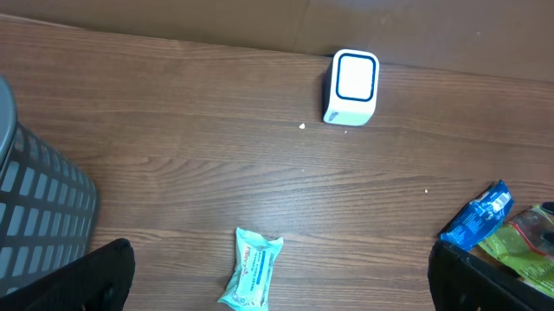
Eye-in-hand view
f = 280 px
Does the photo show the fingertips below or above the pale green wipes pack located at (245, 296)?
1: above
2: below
1
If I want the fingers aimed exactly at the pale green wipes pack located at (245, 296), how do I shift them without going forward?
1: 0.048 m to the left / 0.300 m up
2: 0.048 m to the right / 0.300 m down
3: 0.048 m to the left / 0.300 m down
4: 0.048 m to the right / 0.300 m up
3
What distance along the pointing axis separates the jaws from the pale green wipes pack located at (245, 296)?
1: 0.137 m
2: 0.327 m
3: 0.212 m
3
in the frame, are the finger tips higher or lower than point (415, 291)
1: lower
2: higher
2
